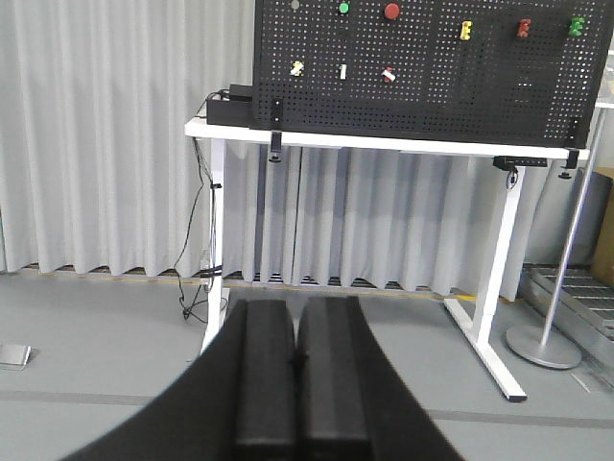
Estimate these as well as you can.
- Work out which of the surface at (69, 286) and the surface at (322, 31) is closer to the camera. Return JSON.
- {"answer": "surface at (322, 31)"}
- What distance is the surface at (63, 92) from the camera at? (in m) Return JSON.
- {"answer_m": 1.97}
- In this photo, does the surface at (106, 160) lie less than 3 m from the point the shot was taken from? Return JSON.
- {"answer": true}
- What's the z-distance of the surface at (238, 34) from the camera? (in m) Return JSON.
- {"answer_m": 1.92}
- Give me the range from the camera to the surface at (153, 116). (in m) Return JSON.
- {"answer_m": 2.02}
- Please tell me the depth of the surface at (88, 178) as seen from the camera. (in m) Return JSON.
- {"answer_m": 2.11}
